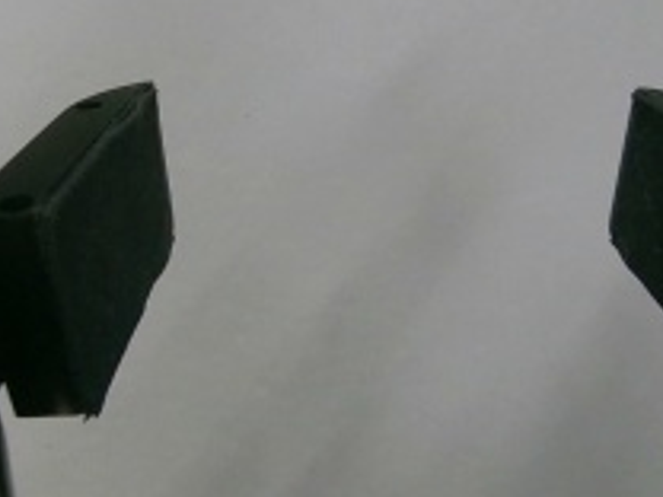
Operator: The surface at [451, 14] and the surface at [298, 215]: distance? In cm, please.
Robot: 7.3 centimetres
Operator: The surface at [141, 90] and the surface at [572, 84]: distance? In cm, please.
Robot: 12.6 centimetres
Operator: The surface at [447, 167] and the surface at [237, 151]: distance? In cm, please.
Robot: 5.7 centimetres
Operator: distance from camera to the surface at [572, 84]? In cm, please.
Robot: 18.5 centimetres
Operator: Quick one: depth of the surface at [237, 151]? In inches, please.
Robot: 7.4 inches
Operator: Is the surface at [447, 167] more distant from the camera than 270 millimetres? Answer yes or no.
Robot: no
